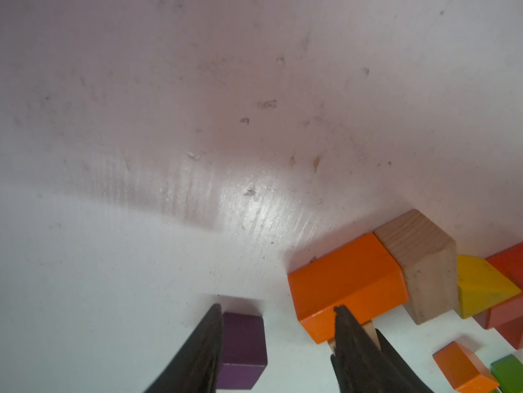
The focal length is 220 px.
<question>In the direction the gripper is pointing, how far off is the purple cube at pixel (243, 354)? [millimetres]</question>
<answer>14</answer>
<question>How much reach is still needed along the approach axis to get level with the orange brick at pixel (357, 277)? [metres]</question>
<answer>0.024</answer>
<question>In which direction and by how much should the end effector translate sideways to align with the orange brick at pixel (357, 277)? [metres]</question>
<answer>right by 0.044</answer>
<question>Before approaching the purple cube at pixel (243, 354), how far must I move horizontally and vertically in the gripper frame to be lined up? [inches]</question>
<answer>left by 0.8 / down by 2.0</answer>
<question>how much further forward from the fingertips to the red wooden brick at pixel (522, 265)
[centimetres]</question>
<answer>5.4</answer>
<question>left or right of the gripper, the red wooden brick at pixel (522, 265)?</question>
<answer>right</answer>
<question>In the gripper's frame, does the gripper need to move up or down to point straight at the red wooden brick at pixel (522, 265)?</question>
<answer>down</answer>
